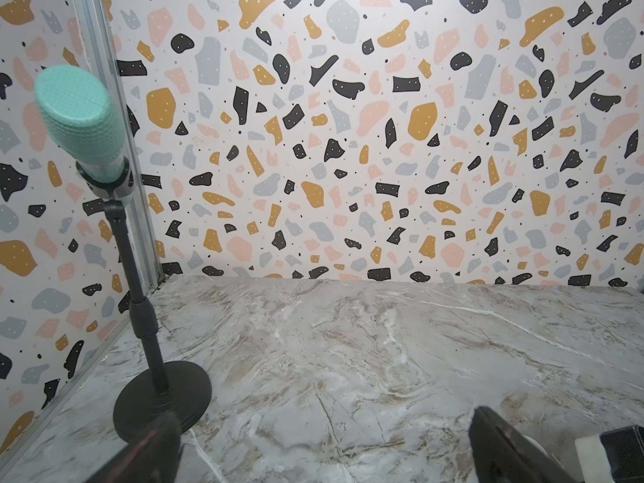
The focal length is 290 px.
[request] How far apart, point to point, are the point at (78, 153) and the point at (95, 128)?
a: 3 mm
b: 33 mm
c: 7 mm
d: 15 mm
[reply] b
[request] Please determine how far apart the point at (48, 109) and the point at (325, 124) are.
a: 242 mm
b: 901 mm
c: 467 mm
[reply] c
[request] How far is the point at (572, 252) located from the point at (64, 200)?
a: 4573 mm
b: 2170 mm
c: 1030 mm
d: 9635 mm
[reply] c
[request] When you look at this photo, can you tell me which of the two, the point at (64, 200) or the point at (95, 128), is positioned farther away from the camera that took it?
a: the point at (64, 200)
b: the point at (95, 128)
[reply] a
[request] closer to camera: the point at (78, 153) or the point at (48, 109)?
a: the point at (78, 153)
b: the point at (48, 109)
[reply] b
